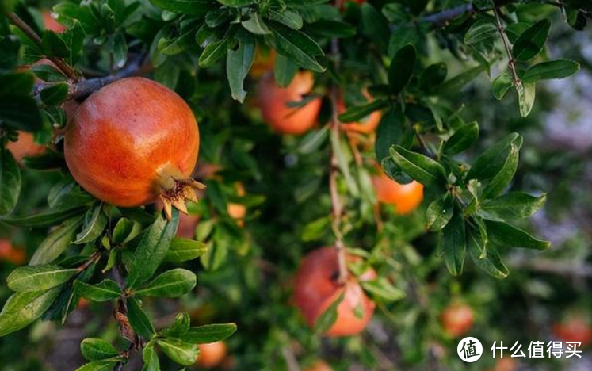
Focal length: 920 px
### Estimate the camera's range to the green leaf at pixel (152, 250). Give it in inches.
Maybe 21.8 in.

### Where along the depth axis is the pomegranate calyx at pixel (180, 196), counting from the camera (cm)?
Roughly 55.6 cm.

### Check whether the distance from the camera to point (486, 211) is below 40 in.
Yes

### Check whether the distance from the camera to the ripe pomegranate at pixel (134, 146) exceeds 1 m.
No

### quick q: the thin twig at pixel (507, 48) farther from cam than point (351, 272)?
No

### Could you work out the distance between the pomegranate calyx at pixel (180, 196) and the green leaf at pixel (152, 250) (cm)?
Roughly 3.6 cm in a straight line.

